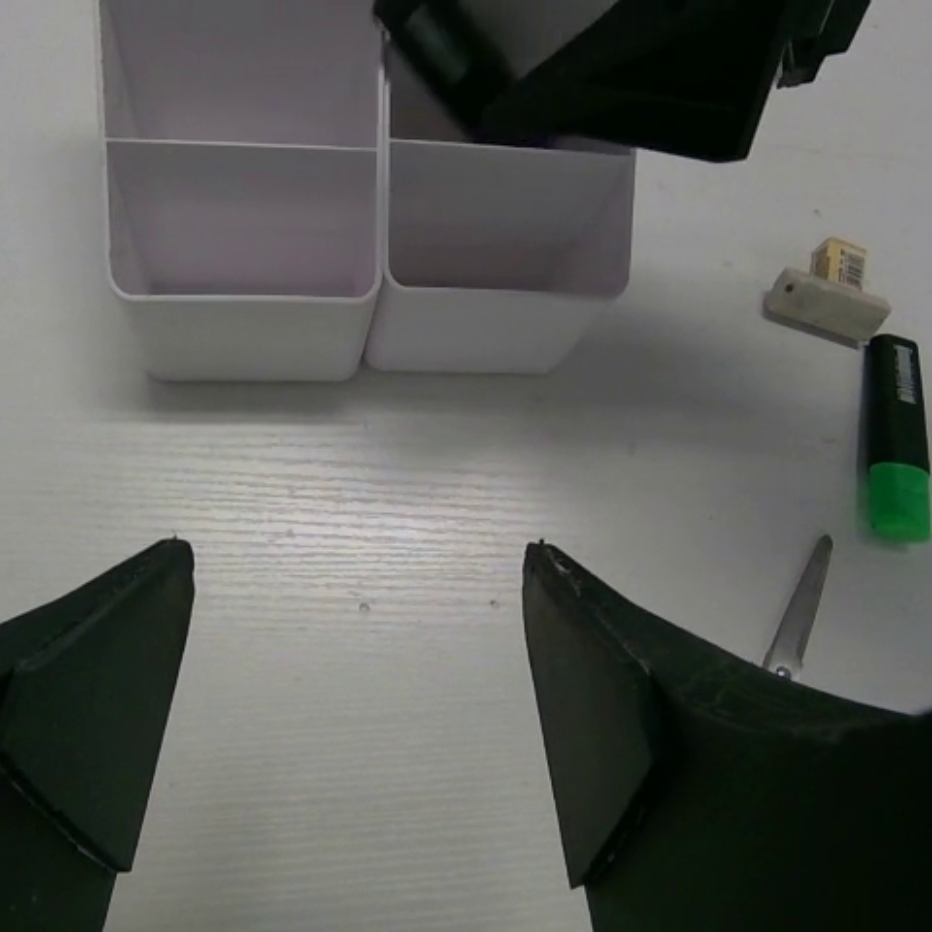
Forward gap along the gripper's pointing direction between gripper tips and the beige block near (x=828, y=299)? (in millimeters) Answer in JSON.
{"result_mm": 218}
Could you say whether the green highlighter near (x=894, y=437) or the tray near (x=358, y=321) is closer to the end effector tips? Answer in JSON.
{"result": "tray"}
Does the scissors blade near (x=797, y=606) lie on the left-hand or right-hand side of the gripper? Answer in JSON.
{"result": "right"}
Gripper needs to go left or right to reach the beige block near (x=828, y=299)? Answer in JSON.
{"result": "right"}
